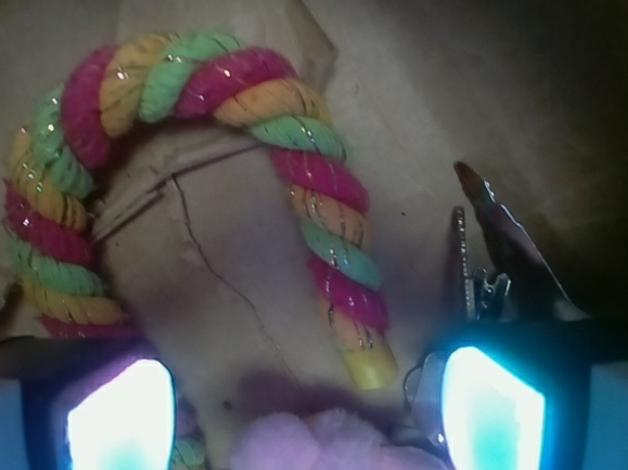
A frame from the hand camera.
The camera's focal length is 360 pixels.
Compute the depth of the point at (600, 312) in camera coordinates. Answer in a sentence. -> From where the picture was taken, the point at (600, 312) is about 95 mm away.
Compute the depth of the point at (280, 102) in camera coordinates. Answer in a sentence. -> From where the picture was taken, the point at (280, 102) is about 71 mm away.
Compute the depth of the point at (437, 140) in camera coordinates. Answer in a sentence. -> From where the picture was taken, the point at (437, 140) is about 86 mm away.
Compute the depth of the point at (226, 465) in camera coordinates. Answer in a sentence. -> From where the picture was taken, the point at (226, 465) is about 104 mm away.
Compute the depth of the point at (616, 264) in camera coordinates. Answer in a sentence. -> From where the picture was taken, the point at (616, 264) is about 93 mm away.
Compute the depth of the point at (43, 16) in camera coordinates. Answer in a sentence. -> From where the picture was taken, the point at (43, 16) is about 79 mm away.
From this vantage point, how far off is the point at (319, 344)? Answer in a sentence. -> The camera sees the point at (319, 344) at a depth of 97 mm.
